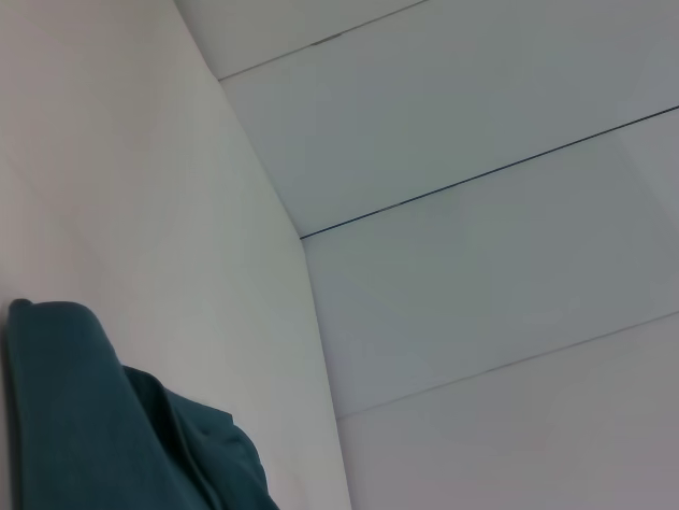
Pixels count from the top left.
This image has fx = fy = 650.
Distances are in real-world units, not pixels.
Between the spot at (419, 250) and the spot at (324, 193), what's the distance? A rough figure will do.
8 inches
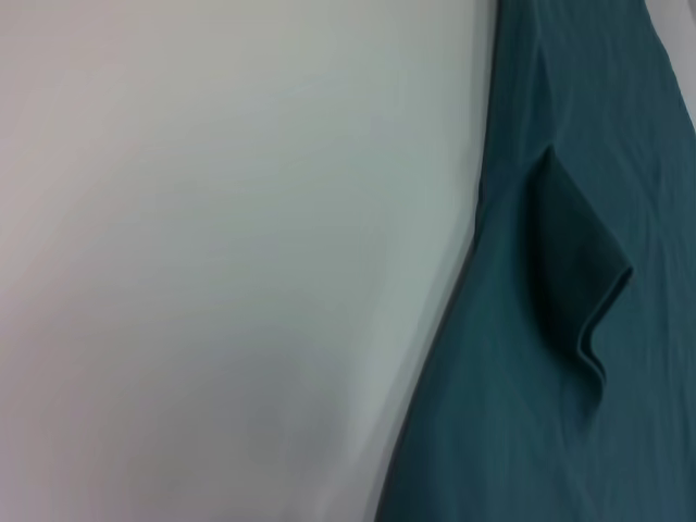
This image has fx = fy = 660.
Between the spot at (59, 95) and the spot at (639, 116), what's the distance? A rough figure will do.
21 inches
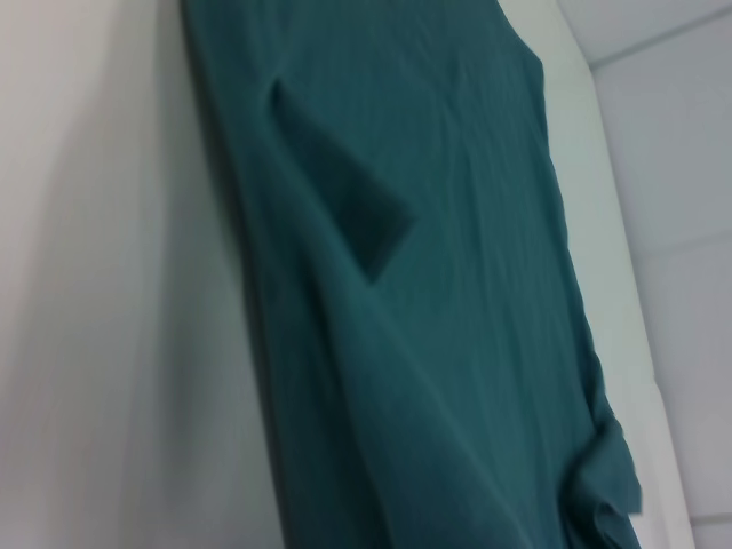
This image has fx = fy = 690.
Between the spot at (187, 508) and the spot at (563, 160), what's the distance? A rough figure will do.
28 inches
